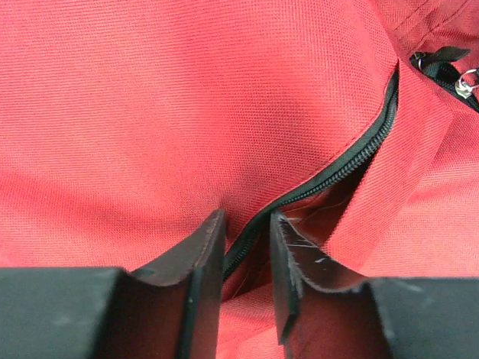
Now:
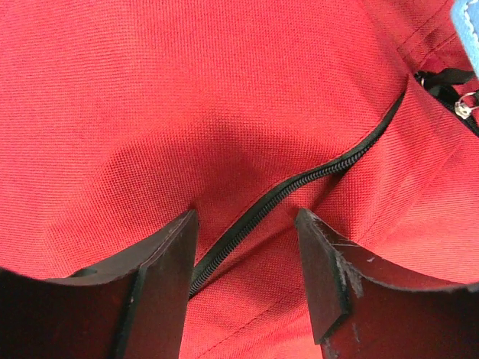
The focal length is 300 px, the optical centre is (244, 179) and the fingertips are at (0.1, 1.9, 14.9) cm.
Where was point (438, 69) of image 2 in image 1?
[436, 49]
